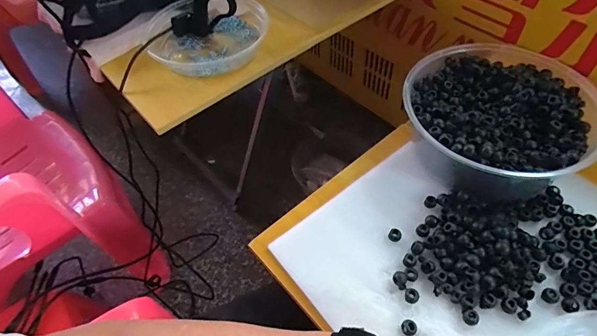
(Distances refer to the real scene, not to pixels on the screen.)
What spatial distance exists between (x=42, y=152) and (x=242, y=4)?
3.087ft

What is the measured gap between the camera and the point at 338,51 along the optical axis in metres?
1.49

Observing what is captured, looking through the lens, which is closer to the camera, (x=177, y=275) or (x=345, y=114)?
(x=177, y=275)

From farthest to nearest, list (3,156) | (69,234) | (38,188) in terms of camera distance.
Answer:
(3,156), (69,234), (38,188)

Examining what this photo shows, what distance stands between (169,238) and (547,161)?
3.709 feet

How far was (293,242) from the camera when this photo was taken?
1.660 ft

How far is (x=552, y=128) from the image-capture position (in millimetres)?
506

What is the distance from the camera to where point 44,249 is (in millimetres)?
843

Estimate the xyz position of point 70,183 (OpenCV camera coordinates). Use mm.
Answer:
(-664, 45, 1121)

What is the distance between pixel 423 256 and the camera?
473mm

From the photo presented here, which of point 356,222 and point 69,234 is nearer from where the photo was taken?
point 356,222

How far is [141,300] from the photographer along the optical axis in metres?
0.51

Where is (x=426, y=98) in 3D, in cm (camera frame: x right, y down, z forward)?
(18.3, -9.9, 54.3)

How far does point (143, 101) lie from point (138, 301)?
1.266 feet

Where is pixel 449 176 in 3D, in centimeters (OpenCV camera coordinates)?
(20.9, 1.3, 52.6)

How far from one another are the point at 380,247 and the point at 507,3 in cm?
56.1

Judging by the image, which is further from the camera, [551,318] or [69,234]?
[69,234]

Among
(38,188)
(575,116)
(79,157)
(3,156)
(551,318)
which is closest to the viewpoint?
(551,318)

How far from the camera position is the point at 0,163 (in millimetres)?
1256

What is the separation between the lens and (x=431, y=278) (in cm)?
45.3

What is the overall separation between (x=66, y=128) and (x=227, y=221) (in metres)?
0.66

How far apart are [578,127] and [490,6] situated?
372 mm

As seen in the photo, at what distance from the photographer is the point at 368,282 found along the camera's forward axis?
469 millimetres
